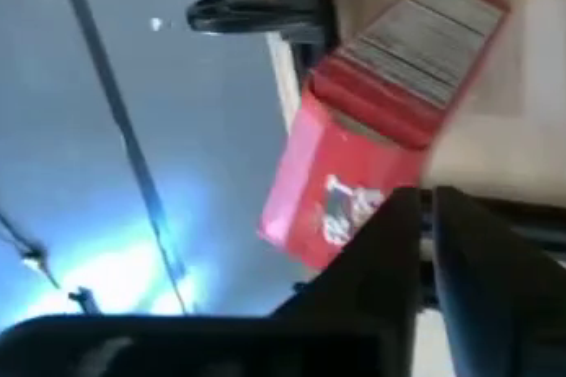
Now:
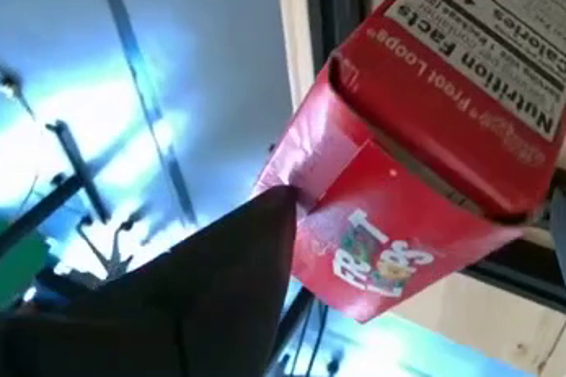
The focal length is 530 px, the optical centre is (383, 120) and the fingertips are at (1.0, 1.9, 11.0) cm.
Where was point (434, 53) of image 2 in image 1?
[369, 70]
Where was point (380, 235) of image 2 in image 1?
[348, 190]
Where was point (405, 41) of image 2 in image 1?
[350, 64]
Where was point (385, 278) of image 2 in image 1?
[358, 226]
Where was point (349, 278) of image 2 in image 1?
[337, 239]
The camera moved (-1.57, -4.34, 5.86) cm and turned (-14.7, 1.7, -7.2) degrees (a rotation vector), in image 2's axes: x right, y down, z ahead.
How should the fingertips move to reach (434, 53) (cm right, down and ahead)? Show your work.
Same point in image 1: (369, 70)
Lens distortion: small
With the camera's turn undone = (369, 70) rotated by (14.7, -1.7, 7.2) degrees = (368, -76)
Disparity in y = -76 - 53 = -129 px
Pixels from centre = -76 - 120 = -196 px
Depth = (focal length * move down - pixels from centre * move ahead) / disparity = (530 * (-4.34) - (-196) * 5.86) / (-129) = (-2300.2 - (-1148.56)) / (-129) = -1151.64 / (-129) = 8.9 cm
Right of the camera = (x - centre x) * depth / focal length = (434 - 383) * 8.9 / 530 = 0.9 cm
Down from the camera = (y - centre y) * depth / focal length = (53 - 120) * 8.9 / 530 = -1.1 cm
From the fingertips = (right, down, depth) - fingertips = (0.9, -1.1, 8.9) - (1.0, 1.9, 11.0) = (-0.1, -3.0, -2.1) cm
Between the fingers? no
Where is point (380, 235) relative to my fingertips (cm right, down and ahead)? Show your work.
Same point in image 1: (348, 190)
Lens distortion: small
With the camera's turn undone = (348, 190) rotated by (14.7, -1.7, 7.2) degrees = (332, 48)
Disparity in y = 48 - 235 = -187 px
Pixels from centre = 48 - 120 = -72 px
Depth = (focal length * move down - pixels from centre * move ahead) / disparity = (530 * (-4.34) - (-72) * 5.86) / (-187) = (-2300.2 - (-421.92)) / (-187) = -1878.28 / (-187) = 10.0 cm
Right of the camera = (x - centre x) * depth / focal length = (380 - 383) * 10.0 / 530 = -0.1 cm
Down from the camera = (y - centre y) * depth / focal length = (235 - 120) * 10.0 / 530 = 2.2 cm
From the fingertips = (right, down, depth) - fingertips = (-0.1, 2.2, 10.0) - (1.0, 1.9, 11.0) = (-1.1, 0.3, -1.0) cm
Between the fingers? yes
